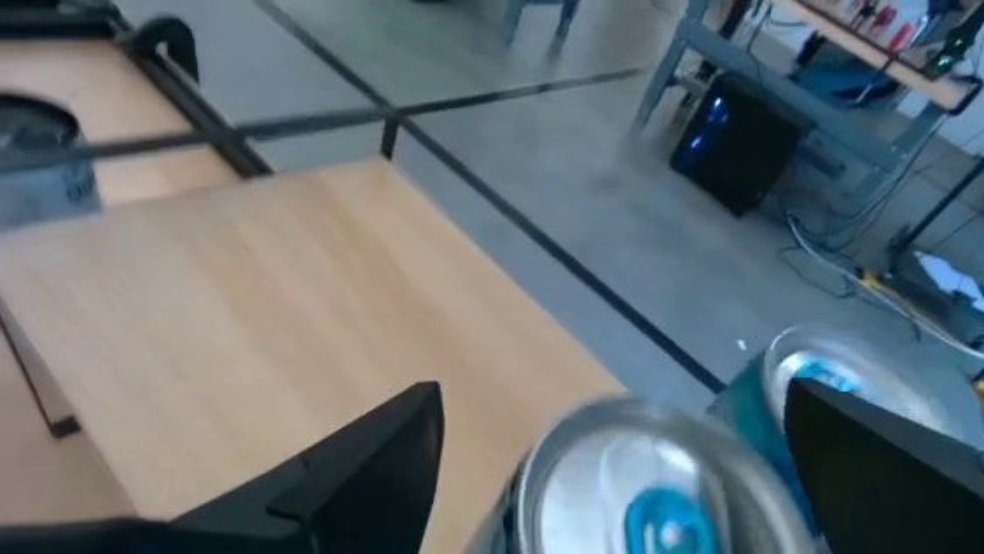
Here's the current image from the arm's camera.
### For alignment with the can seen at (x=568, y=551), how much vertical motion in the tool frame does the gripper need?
Down by 0.012 m.

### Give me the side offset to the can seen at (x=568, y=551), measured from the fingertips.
Left by 0.008 m.

